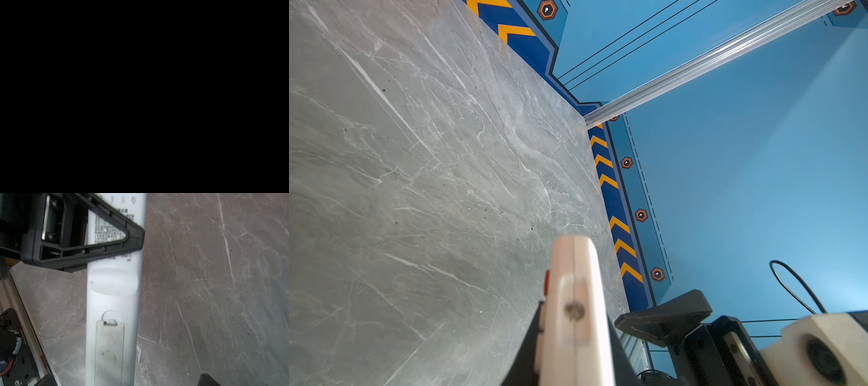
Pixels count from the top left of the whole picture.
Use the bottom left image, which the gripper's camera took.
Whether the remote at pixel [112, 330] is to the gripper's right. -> No
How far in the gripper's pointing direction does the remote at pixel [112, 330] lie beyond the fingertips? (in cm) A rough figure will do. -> About 4 cm, forward only.
